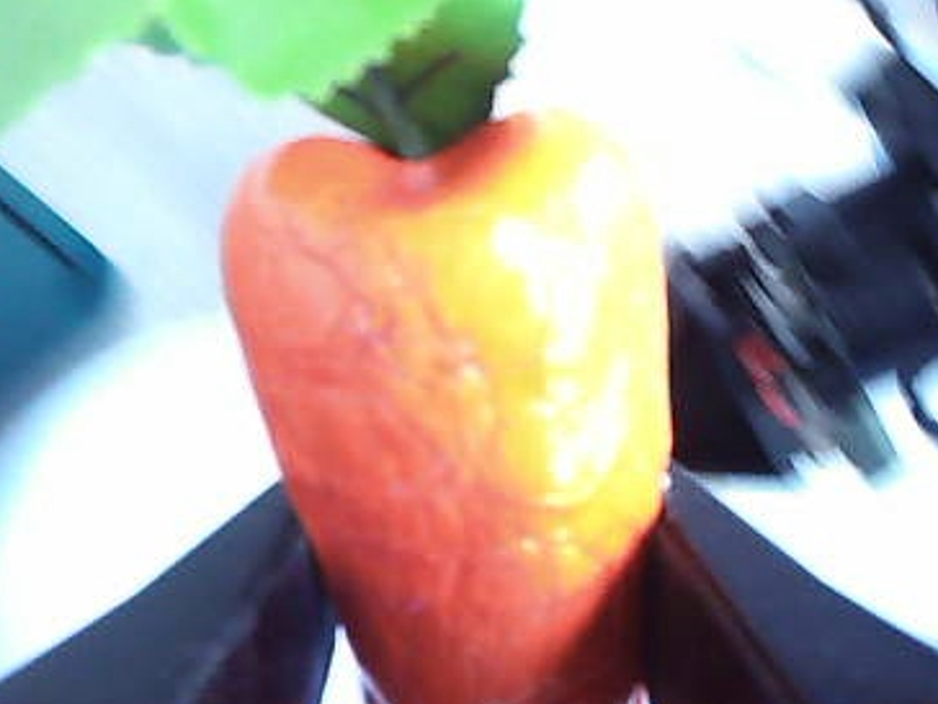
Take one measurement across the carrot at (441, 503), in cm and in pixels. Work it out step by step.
Physical size ≈ 3.4 cm
Edges: (299, 520), (665, 479)
Apparent size = √((665 - 299)² + (520 - 479)²) = 368 px
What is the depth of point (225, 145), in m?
0.543
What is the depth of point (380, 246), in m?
0.087
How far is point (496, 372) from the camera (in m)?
0.089
